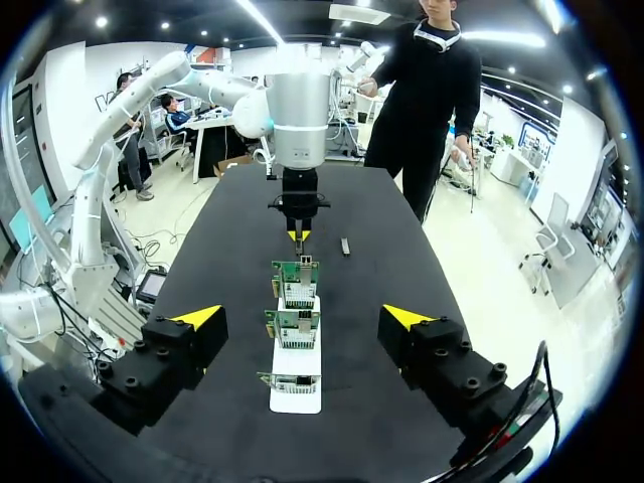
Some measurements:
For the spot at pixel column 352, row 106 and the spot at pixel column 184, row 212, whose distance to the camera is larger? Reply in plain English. The spot at pixel column 352, row 106 lies farther out.
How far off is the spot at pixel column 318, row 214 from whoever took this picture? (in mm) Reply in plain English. It's 599 millimetres away.
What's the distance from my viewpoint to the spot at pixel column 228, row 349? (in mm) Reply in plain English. Roughly 317 millimetres.
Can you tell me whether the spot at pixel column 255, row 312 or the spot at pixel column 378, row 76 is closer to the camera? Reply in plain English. Should be the spot at pixel column 255, row 312.
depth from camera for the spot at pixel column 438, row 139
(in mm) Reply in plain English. Its depth is about 779 millimetres.
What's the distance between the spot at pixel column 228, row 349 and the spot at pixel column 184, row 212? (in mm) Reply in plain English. Roughly 1927 millimetres.
